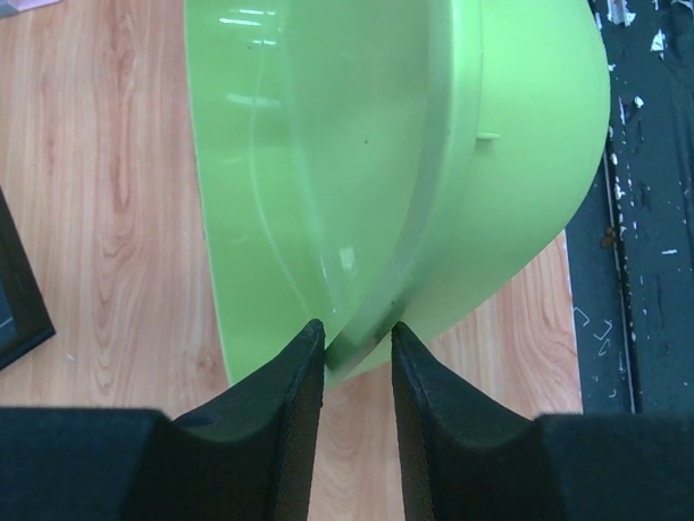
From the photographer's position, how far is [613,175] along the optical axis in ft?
1.079

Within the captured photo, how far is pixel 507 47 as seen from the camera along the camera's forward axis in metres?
0.108

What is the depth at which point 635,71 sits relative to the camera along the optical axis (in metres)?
0.334

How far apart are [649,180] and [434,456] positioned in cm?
32.9

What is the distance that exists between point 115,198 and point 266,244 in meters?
0.253

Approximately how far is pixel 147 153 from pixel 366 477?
1.065 feet

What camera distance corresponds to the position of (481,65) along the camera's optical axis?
93 mm

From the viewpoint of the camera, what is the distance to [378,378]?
0.352 m

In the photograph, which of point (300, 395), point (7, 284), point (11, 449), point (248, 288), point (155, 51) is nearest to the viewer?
point (11, 449)

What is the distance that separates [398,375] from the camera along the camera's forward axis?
0.391 ft

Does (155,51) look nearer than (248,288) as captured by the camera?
No

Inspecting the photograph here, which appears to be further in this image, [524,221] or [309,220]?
[309,220]

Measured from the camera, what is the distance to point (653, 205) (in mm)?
319

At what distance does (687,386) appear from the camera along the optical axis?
297 mm

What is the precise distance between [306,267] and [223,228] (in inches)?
1.95

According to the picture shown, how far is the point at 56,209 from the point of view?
453mm

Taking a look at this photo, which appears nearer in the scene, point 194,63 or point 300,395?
point 300,395

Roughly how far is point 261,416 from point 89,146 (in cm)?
45.5

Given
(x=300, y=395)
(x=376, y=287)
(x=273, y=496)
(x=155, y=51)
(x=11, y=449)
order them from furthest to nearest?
(x=155, y=51) → (x=376, y=287) → (x=300, y=395) → (x=273, y=496) → (x=11, y=449)

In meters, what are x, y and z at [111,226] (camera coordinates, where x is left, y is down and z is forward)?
(0.206, -0.029, 0.434)

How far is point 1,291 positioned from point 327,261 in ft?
1.075

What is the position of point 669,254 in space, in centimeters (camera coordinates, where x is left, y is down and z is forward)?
(-21.0, -0.4, 31.2)

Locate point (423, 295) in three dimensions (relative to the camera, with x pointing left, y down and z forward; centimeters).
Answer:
(-1.9, 0.9, 12.1)
